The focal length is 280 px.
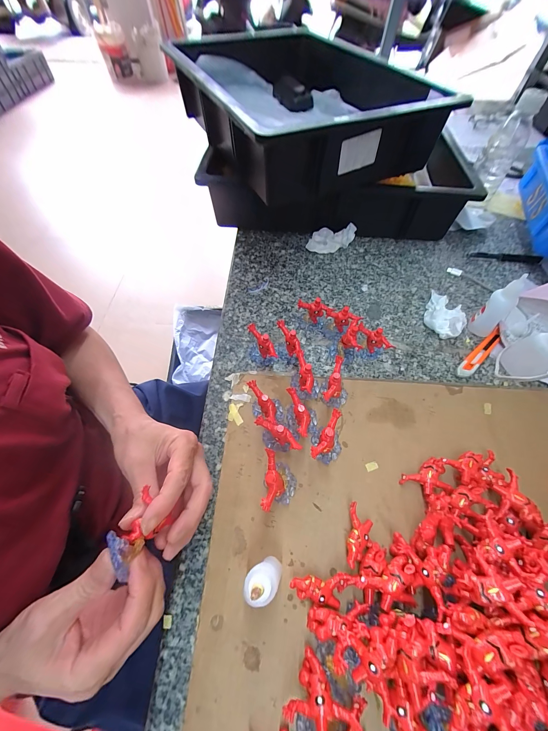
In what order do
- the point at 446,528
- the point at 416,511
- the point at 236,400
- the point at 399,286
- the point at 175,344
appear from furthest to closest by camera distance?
the point at 175,344, the point at 399,286, the point at 236,400, the point at 416,511, the point at 446,528

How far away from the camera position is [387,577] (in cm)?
22.5

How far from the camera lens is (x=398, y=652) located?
7.47 inches

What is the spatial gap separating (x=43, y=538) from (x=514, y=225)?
2.736 ft

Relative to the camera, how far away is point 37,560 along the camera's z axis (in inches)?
8.77

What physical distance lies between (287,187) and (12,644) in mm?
492

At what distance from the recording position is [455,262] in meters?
0.475

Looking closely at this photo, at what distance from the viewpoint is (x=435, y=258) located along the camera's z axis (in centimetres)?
48.2

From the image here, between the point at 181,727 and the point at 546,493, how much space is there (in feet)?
1.239

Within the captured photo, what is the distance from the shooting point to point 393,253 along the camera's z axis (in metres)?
0.485

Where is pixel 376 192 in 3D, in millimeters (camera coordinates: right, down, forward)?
(160, -272, 434)

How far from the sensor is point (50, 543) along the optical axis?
0.237 metres

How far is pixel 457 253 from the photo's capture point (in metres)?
0.490

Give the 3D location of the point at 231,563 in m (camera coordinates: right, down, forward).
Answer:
(-0.039, 0.178, 0.248)

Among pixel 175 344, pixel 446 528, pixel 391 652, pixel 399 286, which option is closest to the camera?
pixel 391 652

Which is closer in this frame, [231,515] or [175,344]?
[231,515]

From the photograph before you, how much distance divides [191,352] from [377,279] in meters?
0.779

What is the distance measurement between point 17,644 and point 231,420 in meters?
0.215

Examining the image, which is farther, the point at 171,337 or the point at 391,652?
the point at 171,337

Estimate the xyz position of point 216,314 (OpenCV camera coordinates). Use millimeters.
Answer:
(-237, -209, 1139)

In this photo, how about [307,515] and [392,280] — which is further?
[392,280]

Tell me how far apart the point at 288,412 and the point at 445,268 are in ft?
1.238

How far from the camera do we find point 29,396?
0.692 feet
